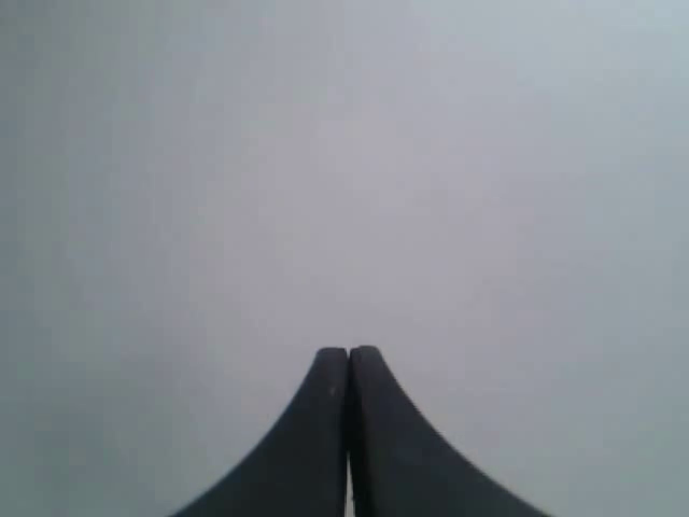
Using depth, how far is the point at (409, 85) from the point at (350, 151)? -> 9.0 cm
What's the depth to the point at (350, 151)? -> 54.7 cm
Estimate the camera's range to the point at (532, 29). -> 53.6 cm
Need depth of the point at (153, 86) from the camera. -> 56.2 cm
